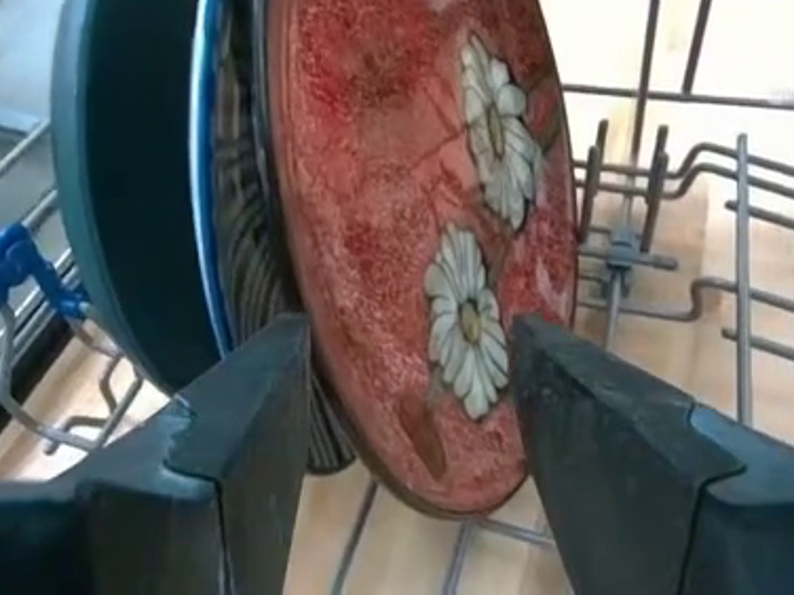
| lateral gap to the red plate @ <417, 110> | right: 1cm |
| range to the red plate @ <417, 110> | 21cm |
